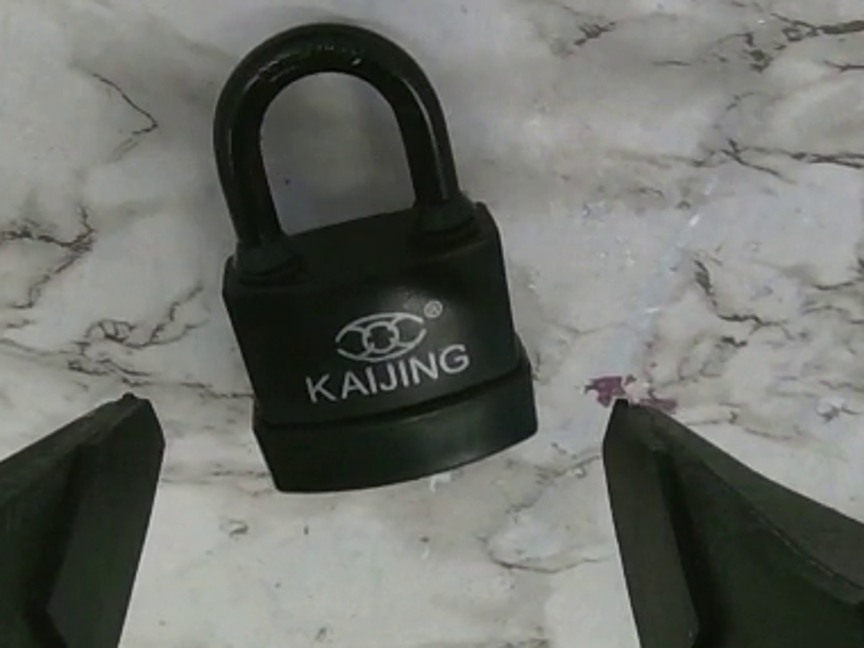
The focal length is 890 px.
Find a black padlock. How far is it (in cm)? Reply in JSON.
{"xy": [384, 356], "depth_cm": 16.7}
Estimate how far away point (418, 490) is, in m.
0.223
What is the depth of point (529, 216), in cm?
18.5
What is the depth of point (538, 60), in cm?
16.8
